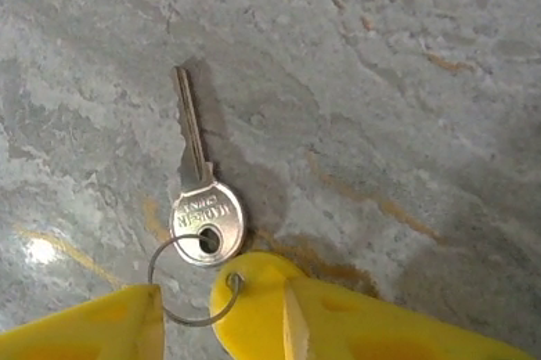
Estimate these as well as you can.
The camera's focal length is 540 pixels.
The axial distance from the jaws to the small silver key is 2 cm.
